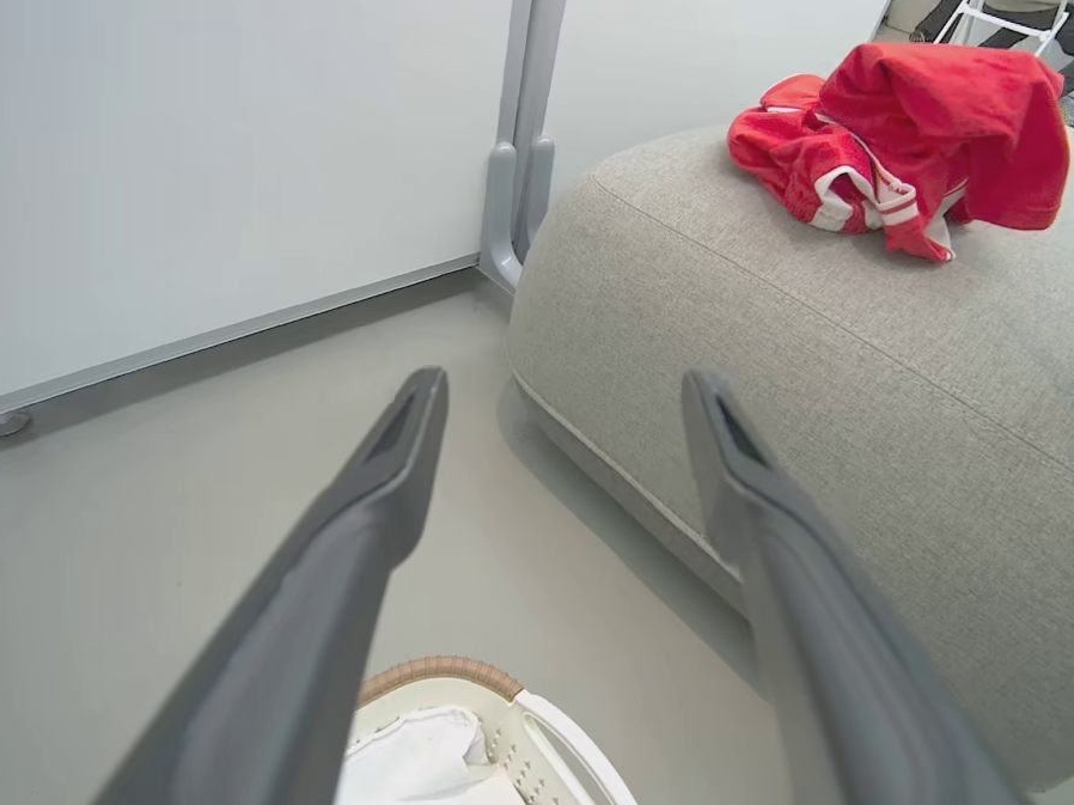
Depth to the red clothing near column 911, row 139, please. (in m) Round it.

0.38 metres

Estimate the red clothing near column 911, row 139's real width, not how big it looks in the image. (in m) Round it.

0.13 metres

